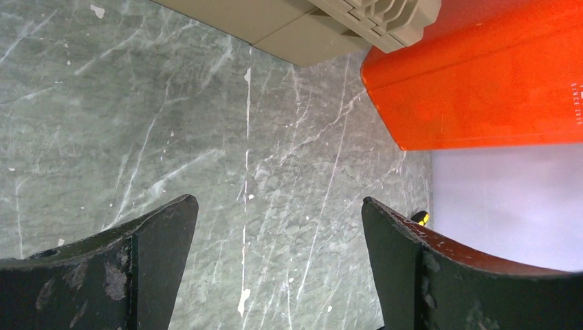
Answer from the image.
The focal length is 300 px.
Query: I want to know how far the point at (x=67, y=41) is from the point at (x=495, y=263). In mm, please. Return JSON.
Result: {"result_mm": 351}
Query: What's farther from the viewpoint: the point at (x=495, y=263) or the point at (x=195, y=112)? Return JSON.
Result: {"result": "point at (x=195, y=112)"}
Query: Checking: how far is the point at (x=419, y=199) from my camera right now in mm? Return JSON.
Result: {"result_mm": 732}
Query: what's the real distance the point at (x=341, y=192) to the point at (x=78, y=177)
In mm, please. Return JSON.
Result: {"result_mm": 383}
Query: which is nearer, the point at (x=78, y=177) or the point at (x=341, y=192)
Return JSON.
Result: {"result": "point at (x=78, y=177)"}
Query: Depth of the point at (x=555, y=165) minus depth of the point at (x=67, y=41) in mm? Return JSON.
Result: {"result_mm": 384}
